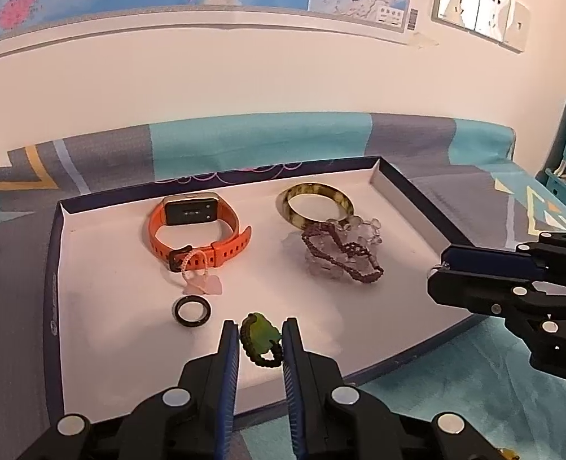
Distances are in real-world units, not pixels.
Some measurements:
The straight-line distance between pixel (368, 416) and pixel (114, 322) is 17.0 centimeters.
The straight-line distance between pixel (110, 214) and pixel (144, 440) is 22.1 centimeters.
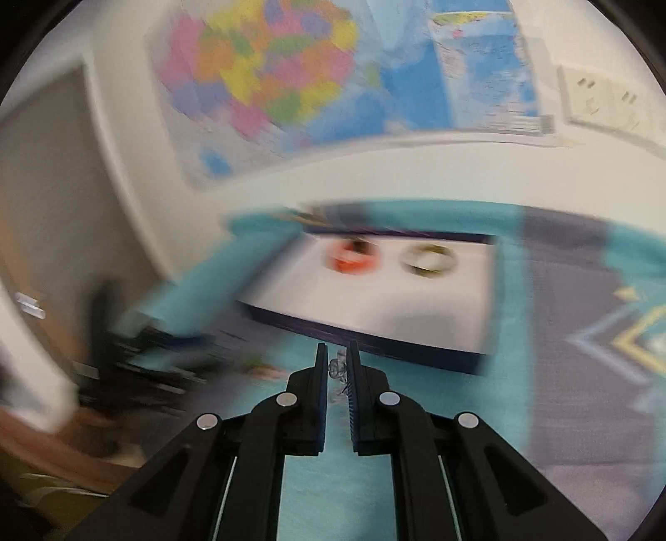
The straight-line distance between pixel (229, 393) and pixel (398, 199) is 37.7 centimeters.
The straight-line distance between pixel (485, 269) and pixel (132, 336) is 43.1 centimeters.
